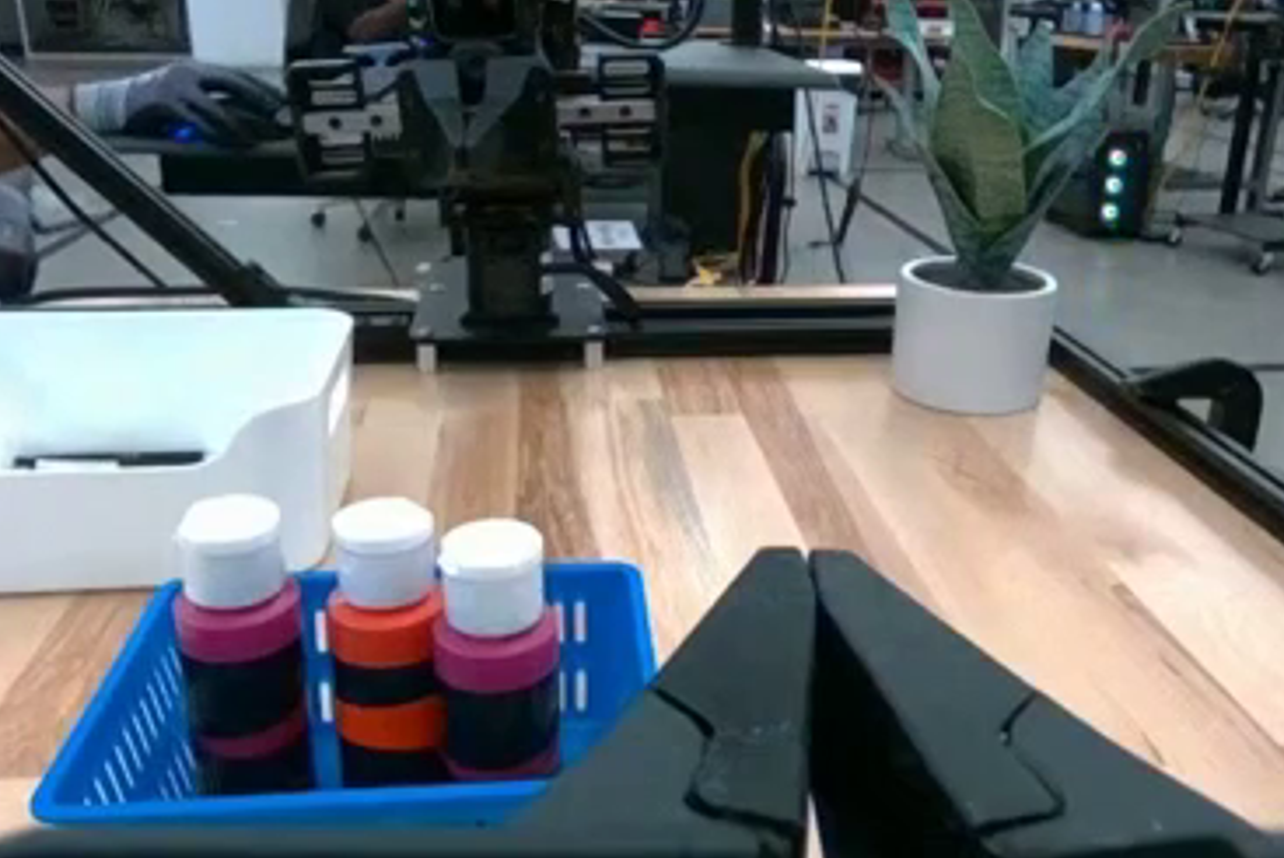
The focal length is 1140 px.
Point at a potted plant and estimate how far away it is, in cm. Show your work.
Pixel: (998, 127)
Edges: (990, 411), (1026, 38)
Span in the image = √((1026 - 990)² + (411 - 38)²) = 375 px
Real span ≈ 21.6 cm
Depth = focal length × real span / span in the image = 1140 × 21.6 / 375 = 65.7 cm
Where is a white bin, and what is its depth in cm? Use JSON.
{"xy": [215, 379], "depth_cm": 56.8}
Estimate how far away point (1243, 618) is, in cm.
47.3
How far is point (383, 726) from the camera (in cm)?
31.5
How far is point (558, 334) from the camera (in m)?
0.742
